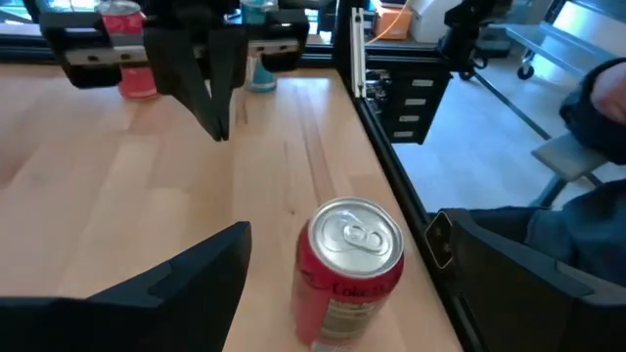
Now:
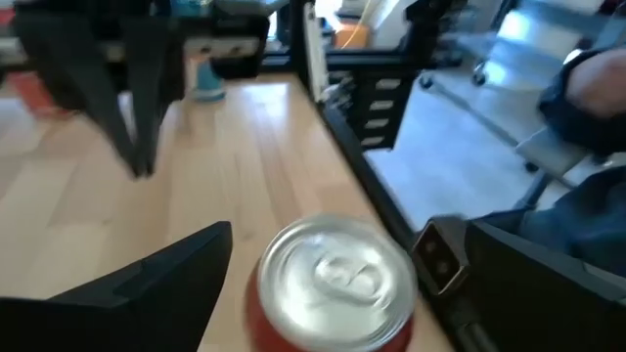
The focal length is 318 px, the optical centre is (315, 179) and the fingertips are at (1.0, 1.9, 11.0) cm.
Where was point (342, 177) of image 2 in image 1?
[372, 168]
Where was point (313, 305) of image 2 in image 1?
[340, 250]
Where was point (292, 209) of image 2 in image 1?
[330, 191]
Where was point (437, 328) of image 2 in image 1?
[435, 293]
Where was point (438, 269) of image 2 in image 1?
[444, 248]
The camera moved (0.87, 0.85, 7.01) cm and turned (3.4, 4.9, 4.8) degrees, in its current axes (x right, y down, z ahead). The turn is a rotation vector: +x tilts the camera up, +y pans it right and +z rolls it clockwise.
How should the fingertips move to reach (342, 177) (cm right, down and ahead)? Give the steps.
In image 1: (372, 168)
Lens distortion: small
Corrected for the turn = (372, 168) rotated by (-3.4, -4.9, -4.8) degrees = (344, 183)
Disparity in y = 183 − 177 = 6 px, too small to triangulate
Depth ≈ 35.1 cm
Right of the camera = (x − centre x) × depth ÷ focal length = (342 − 315) × 35.1 ÷ 318 = 3.0 cm
Down from the camera = (y − centre y) × depth ÷ focal length = (177 − 179) × 35.1 ÷ 318 = -0.2 cm
Offset = (right, down, depth) − fingertips = (3.0, -0.2, 35.1) − (1.0, 1.9, 11.0) = (2.0, -2.1, 24.1) cm
If I closed now, would that point be between the fingertips? no
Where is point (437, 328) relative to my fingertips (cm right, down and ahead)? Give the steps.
In image 1: (435, 293)
Lens distortion: small
Corrected for the turn = (435, 293) rotated by (-3.4, -4.9, -4.8) degrees = (417, 302)
Disparity in y = 302 − 328 = -26 px
Pixels from centre = 302 − 179 = 123 px
Depth = (focal length × move down − pixels from centre × move ahead) ÷ disparity = (318 × 0.85 − 123 × 7.01) ÷ (-26) = (270.3 − 862.23) ÷ (-26) = -591.93 ÷ (-26) = 22.8 cm
Right of the camera = (x − centre x) × depth ÷ focal length = (437 − 315) × 22.8 ÷ 318 = 8.7 cm
Down from the camera = (y − centre y) × depth ÷ focal length = (328 − 179) × 22.8 ÷ 318 = 10.7 cm
Offset = (right, down, depth) − fingertips = (8.7, 10.7, 22.8) − (1.0, 1.9, 11.0) = (7.7, 8.8, 11.8) cm
If I closed now, would that point be between the fingertips? no
